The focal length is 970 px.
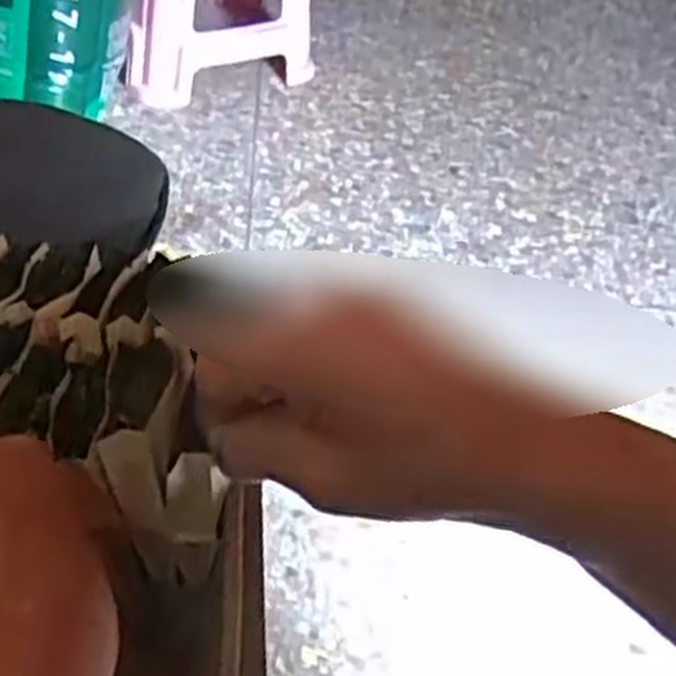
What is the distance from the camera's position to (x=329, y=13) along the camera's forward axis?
1.997 meters

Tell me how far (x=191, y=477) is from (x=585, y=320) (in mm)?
1163

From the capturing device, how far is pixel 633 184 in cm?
168.1

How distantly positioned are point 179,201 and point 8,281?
1123 mm

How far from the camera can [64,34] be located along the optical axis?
1.402 m

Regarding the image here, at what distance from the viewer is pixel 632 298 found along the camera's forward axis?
4.819 feet

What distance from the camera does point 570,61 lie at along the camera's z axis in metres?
1.963

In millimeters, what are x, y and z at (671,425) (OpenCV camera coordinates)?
(421, 105, 1343)

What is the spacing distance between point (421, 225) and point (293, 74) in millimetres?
465

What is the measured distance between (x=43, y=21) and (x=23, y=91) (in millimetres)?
118

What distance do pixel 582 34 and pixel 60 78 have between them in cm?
114.6

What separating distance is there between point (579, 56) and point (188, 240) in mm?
988

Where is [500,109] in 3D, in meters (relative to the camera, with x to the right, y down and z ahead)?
(0.293, -0.420, 1.795)

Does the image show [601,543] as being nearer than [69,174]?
Yes

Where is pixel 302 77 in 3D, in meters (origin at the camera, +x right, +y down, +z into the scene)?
(-0.066, -0.492, 1.797)

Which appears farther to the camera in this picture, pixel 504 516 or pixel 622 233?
pixel 622 233

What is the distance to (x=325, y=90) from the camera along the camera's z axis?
1798 mm

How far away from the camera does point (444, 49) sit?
197.2 centimetres

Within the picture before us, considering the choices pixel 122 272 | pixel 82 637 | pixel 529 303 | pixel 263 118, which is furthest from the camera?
pixel 263 118

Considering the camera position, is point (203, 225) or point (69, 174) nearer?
point (69, 174)

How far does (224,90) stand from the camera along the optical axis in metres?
1.704

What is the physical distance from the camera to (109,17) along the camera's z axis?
1463 millimetres

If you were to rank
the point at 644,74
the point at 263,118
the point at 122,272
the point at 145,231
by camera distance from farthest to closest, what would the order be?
1. the point at 644,74
2. the point at 263,118
3. the point at 145,231
4. the point at 122,272
